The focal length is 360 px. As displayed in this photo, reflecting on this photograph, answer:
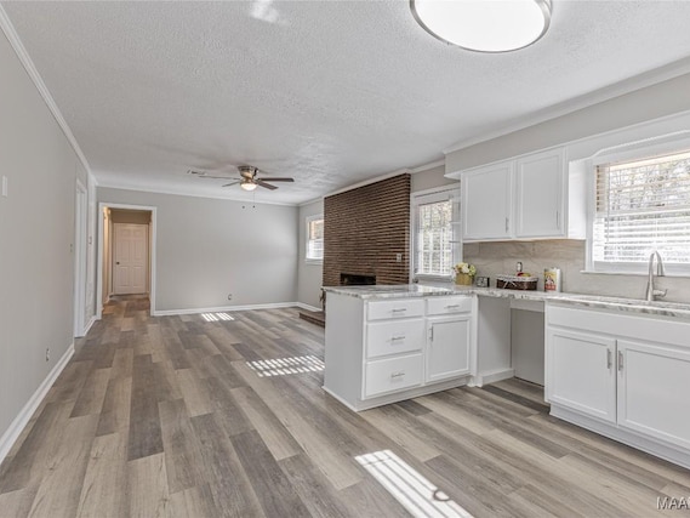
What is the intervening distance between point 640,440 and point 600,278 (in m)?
1.21

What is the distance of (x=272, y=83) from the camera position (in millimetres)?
2661

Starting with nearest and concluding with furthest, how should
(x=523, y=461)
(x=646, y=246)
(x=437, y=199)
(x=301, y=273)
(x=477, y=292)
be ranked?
(x=523, y=461) < (x=646, y=246) < (x=477, y=292) < (x=437, y=199) < (x=301, y=273)

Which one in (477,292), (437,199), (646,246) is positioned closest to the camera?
(646,246)

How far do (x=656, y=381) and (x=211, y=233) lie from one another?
284 inches

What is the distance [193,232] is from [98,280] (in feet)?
6.03

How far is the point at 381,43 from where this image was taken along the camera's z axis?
2.13 m

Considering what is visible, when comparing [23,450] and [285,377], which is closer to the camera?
[23,450]

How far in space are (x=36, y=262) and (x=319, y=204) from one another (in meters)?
5.34

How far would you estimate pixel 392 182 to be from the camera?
17.8ft

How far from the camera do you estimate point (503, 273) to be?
3743 millimetres

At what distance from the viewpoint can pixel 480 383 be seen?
3.42 meters

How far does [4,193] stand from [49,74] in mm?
1091

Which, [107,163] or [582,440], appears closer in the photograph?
[582,440]

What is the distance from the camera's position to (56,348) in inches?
138

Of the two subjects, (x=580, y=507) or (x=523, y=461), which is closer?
(x=580, y=507)

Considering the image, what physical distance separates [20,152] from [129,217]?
28.5 feet

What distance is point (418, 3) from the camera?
1532 mm

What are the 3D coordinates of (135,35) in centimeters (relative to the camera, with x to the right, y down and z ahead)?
(-122, -130, 211)

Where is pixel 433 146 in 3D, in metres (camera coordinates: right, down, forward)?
(1.00, -1.27, 4.09)

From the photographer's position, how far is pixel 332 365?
3.21m

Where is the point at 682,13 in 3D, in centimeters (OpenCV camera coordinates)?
(172, -125, 184)

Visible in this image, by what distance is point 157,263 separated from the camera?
7021 millimetres
